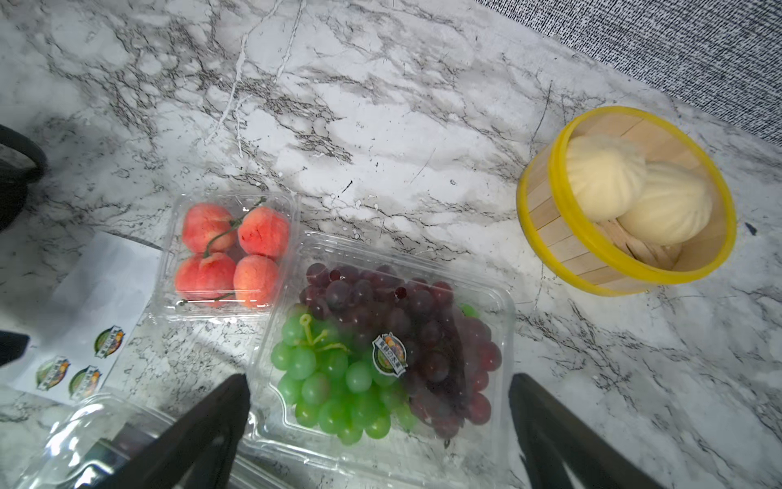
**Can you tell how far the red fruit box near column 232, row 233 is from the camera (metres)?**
0.231 metres.

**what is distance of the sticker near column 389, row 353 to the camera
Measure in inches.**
6.8 inches.

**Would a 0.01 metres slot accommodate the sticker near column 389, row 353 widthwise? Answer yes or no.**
No.

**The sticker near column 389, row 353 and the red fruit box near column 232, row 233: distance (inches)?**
6.3 inches.

